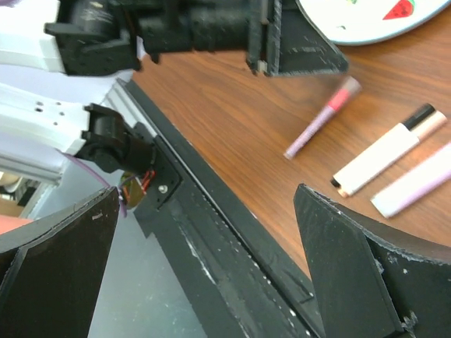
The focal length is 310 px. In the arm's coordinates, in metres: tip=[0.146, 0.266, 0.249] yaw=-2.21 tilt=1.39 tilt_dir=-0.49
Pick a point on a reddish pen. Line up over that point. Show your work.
Reddish pen: at (351, 86)
Spot straight below the gripper: (353, 251)
Offset right in the image ≈ 0.039 m
Offset up in the image ≈ 0.182 m
Image right, in the arm's axes = (cos(yaw), sin(yaw)) = (cos(-2.21), sin(-2.21)) = (-0.597, -0.803)
Image up, in the arm's axes = (-sin(yaw), cos(yaw)) = (0.803, -0.597)
Move = offset right × image right + offset up × image up = 0.039 × (-0.597, -0.803) + 0.182 × (0.803, -0.597) = (0.123, -0.140) m
Target = tip + move = (0.146, 0.266) + (0.123, -0.140) = (0.269, 0.126) m
Distance to move = √(0.123² + (-0.140)²) = 0.186 m
Already lined up (within 0.02 m)? 0.186 ≥ 0.02, so no
